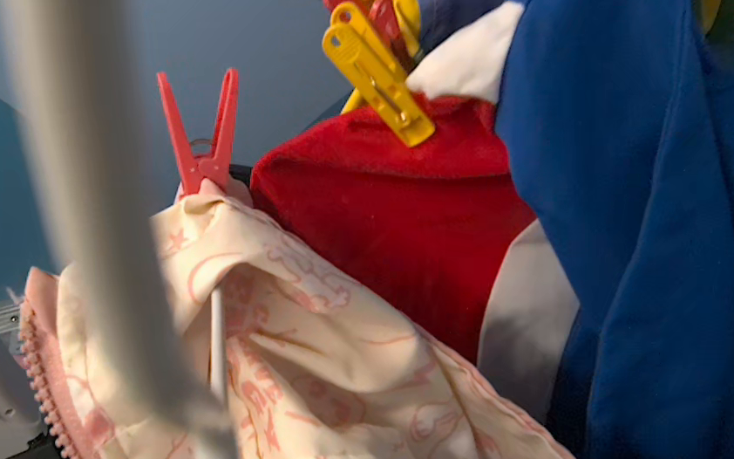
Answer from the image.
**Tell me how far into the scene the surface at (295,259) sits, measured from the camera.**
21.2 centimetres

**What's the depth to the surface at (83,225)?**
5.5 centimetres

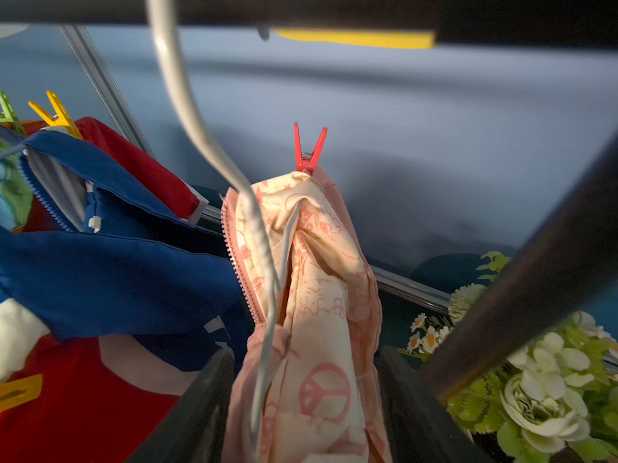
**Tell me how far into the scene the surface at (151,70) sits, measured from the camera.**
53.3 centimetres

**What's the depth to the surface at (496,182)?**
37.8 centimetres

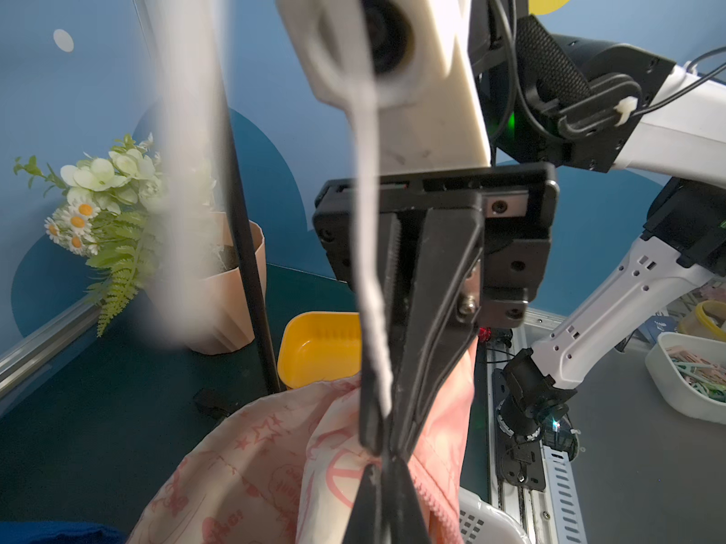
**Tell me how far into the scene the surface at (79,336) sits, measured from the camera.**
53.3 centimetres

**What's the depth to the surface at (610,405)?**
53.9 centimetres

